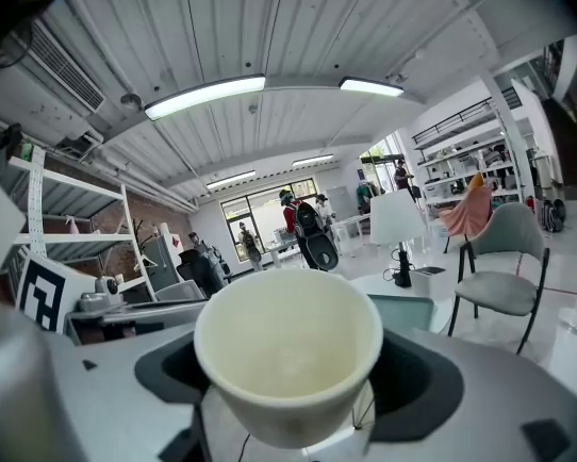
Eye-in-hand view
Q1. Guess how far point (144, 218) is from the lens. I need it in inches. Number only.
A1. 92.3

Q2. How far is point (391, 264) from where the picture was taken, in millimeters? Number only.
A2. 2241

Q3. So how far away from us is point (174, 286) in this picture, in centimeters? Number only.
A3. 130.5

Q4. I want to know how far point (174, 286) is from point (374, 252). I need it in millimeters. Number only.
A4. 3314

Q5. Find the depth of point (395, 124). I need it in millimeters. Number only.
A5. 3276

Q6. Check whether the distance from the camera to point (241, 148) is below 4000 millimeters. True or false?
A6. true

